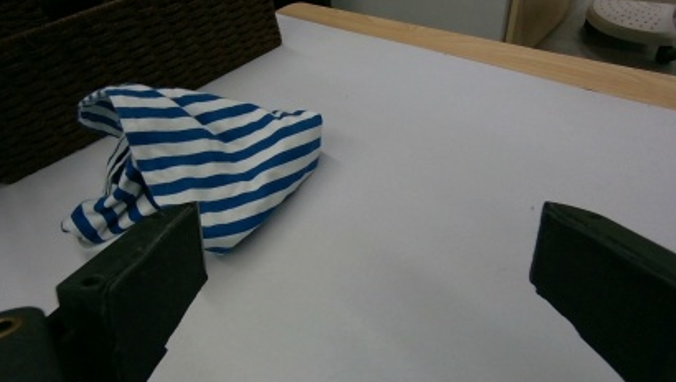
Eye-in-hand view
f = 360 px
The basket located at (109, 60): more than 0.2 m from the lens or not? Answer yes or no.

Yes.

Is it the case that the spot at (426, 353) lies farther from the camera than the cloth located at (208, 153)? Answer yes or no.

No.

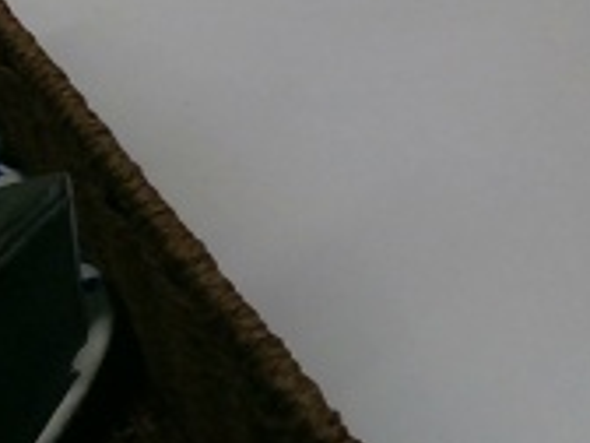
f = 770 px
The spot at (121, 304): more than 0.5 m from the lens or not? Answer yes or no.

No.

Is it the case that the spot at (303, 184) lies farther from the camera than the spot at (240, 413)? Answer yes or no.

Yes.

